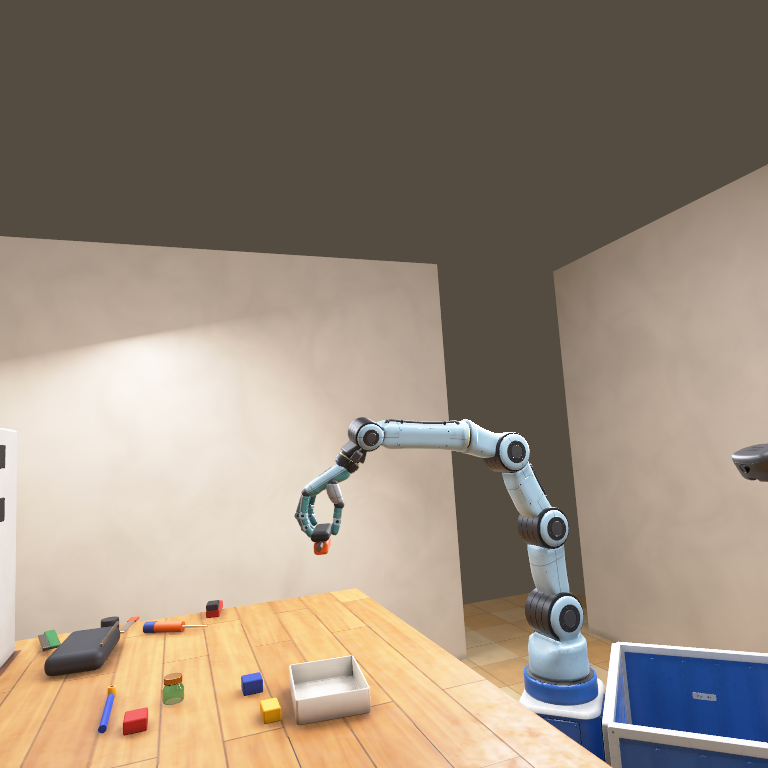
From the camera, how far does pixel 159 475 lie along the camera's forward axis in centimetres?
299.9

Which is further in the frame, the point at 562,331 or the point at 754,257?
the point at 562,331

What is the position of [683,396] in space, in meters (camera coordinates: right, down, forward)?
(1.655, 0.069, 3.077)

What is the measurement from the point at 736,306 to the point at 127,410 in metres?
3.186

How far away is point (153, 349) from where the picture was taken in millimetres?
3071

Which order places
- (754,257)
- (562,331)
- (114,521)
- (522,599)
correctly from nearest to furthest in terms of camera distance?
(754,257) → (114,521) → (562,331) → (522,599)

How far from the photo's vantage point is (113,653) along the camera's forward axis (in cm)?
178.5

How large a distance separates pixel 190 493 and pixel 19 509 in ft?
2.627

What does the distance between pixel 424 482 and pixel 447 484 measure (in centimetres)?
16.3

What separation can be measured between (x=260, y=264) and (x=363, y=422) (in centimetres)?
221.1

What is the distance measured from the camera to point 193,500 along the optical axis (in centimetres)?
304.3

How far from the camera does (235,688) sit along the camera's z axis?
57.29 inches

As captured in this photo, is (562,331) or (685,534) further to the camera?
(562,331)

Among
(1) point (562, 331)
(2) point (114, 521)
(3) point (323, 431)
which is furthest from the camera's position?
(1) point (562, 331)

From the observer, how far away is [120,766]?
1.114 metres

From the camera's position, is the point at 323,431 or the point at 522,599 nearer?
the point at 323,431

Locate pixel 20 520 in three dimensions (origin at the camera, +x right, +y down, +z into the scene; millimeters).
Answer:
(-1798, 675, 2753)

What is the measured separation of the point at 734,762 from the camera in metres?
1.165

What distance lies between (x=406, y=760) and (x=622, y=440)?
285.7 centimetres

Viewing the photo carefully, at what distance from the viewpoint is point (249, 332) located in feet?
10.720

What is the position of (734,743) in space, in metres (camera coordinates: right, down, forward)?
(0.734, 0.753, 1.166)

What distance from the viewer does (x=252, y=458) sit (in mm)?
3181

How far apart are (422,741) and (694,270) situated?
279.3 cm
